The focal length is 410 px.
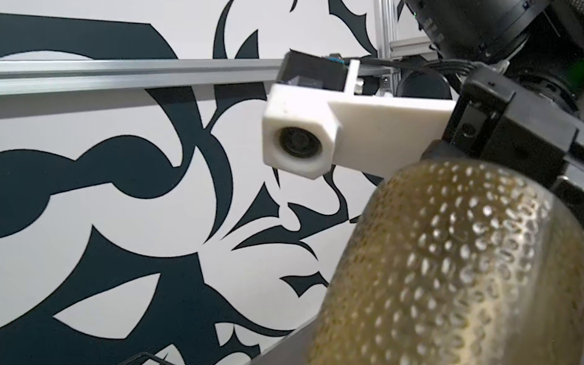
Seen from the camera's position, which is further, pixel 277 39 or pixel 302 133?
pixel 277 39

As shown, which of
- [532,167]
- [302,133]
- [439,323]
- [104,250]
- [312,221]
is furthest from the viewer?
[312,221]

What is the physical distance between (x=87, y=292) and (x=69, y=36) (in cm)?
27.5

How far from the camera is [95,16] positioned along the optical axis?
555mm

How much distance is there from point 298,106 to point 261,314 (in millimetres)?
610

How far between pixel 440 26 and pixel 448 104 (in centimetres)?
6.6

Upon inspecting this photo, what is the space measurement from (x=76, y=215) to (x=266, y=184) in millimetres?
281

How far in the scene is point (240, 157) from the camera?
707 millimetres

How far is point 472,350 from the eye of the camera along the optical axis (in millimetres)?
74

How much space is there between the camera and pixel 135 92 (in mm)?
597

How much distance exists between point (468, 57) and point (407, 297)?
0.535 ft

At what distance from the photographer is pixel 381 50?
0.931m

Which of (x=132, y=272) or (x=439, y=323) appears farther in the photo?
(x=132, y=272)

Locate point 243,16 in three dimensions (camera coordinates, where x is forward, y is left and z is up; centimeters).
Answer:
(69.1, 6.4, 23.7)

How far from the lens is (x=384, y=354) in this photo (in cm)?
7.9

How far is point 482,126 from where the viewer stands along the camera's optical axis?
0.497 ft

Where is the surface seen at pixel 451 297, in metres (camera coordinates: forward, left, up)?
(0.080, -0.033, -0.023)

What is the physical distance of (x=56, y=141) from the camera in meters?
0.540

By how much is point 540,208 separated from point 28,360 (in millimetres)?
580

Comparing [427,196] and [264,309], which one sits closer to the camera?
[427,196]

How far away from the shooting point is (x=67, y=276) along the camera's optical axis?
54.8 cm

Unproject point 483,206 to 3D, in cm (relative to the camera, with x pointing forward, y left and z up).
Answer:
(8.9, -4.5, -0.5)

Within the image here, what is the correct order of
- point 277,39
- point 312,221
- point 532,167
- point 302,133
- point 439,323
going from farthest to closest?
point 312,221 → point 277,39 → point 302,133 → point 532,167 → point 439,323
